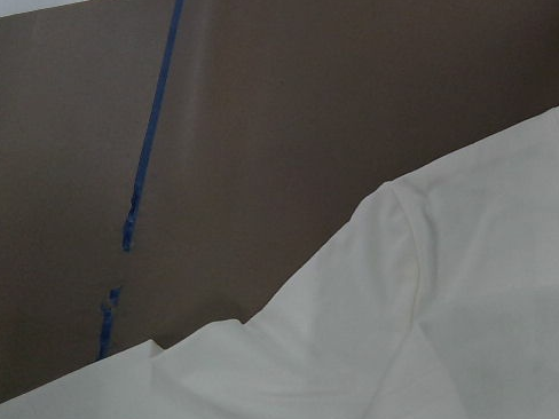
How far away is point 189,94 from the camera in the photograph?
454 millimetres

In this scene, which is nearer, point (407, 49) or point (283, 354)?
point (283, 354)

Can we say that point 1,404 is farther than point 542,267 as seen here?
Yes

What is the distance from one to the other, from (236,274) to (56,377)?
0.559ft

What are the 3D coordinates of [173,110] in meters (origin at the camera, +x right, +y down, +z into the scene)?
(-0.091, -0.085, 0.456)

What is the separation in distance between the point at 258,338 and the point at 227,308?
33 mm

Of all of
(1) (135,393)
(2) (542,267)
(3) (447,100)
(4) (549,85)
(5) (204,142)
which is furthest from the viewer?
(5) (204,142)

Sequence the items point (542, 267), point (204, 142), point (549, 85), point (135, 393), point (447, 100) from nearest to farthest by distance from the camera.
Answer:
1. point (542, 267)
2. point (549, 85)
3. point (447, 100)
4. point (135, 393)
5. point (204, 142)

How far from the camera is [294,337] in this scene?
1.141 ft

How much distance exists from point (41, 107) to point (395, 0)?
14.06 inches

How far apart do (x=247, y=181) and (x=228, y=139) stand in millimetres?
44

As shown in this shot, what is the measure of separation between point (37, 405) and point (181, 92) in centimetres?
27.5

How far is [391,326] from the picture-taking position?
1.059ft

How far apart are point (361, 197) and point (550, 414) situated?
0.167 metres

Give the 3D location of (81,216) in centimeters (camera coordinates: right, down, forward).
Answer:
(-16.9, 0.6, 46.4)

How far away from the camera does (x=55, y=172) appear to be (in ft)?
1.628

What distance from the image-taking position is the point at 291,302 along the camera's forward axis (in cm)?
35.6

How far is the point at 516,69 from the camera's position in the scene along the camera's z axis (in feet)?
1.106

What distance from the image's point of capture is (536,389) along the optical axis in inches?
11.05

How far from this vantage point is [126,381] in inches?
15.51

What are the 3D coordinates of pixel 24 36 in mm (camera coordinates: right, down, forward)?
(-277, -189, 585)

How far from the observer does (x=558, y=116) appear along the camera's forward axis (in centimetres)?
31.6

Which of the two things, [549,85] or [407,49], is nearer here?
[549,85]
